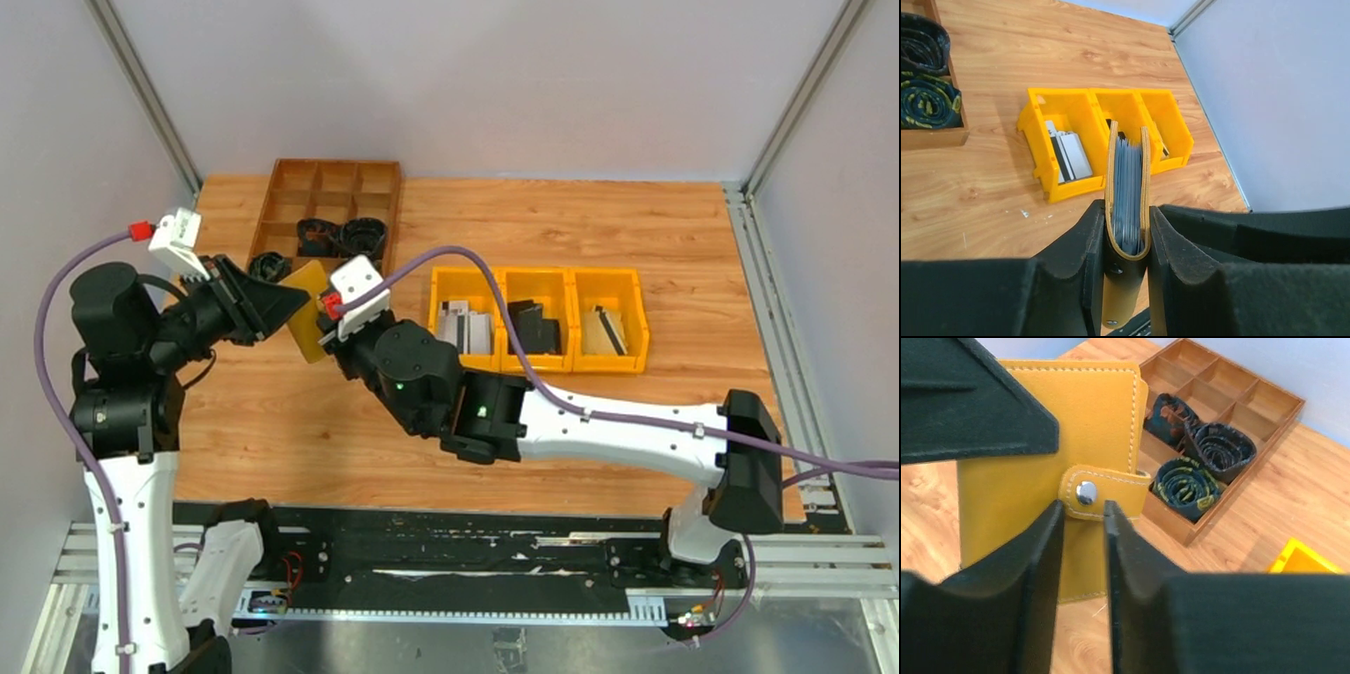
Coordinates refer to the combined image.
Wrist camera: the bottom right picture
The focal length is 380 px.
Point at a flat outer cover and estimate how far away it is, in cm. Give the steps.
Location: (1082, 419)
Edge pixels: (958, 480), (1149, 482)
Apparent size = √((1149 - 958)² + (482 - 480)²) = 191 px
Physical size ≈ 7.3 cm
Depth = focal length · physical size / apparent size = 380 · 7.3 / 191 = 14.5 cm
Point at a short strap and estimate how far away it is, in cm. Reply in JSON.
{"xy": [1118, 489], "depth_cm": 14.9}
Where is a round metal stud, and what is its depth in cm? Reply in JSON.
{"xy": [1087, 492], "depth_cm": 14.2}
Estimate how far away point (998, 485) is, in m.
0.14
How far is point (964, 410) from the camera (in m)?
0.12
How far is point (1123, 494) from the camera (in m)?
0.15
